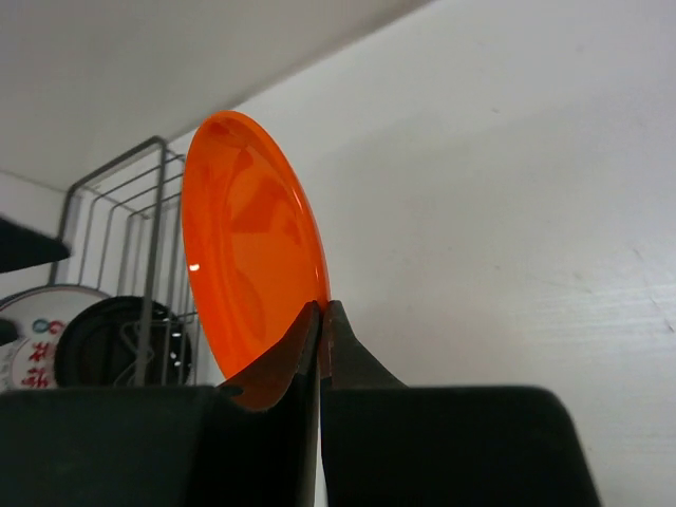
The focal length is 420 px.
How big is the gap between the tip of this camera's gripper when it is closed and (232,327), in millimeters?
99

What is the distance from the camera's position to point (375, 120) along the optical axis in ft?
1.535

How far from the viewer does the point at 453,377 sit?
34.8 centimetres

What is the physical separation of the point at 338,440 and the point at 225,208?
0.207 m

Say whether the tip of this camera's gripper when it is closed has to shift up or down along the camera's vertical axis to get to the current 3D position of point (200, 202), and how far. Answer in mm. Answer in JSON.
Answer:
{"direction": "up", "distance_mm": 49}

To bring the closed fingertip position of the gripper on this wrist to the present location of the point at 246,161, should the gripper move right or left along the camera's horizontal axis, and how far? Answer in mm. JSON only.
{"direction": "left", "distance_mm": 40}

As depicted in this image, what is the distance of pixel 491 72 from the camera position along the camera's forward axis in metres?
0.400

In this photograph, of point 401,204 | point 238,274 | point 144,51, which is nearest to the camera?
point 238,274

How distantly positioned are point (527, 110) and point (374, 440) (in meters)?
0.404

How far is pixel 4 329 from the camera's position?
9.76 inches

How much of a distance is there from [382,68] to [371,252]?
0.731 ft

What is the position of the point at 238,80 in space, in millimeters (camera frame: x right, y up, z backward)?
(-146, 251, -594)

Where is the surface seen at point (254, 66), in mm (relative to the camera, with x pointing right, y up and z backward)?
(-117, 260, -566)

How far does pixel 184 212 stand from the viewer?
0.233 m

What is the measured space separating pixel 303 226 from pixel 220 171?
0.286ft

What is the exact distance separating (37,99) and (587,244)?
0.743 metres

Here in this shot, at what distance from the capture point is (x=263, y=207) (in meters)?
0.202

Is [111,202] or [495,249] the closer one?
[495,249]

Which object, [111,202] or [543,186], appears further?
[111,202]

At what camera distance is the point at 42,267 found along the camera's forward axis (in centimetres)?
82.7

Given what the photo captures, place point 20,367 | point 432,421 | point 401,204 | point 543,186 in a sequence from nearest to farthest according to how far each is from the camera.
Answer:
point 432,421 < point 543,186 < point 401,204 < point 20,367

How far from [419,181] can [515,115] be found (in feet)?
0.340

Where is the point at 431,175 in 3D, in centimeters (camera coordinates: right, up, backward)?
(9.0, 7.9, -40.9)

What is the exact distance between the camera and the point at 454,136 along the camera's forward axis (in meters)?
0.405

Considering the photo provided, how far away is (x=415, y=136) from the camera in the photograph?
1.415 ft

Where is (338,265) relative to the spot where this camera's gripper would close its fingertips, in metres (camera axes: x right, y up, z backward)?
(0.004, 0.010, -0.296)

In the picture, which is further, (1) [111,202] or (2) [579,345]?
(1) [111,202]
